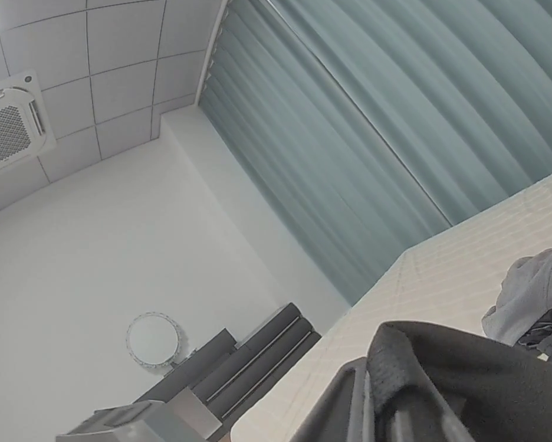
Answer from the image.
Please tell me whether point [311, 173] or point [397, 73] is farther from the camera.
point [311, 173]
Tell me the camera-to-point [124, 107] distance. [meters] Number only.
2.84
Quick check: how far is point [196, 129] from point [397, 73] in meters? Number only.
2.39
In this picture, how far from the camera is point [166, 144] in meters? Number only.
3.51
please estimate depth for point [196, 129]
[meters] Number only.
3.35
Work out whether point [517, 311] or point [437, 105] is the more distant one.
point [437, 105]
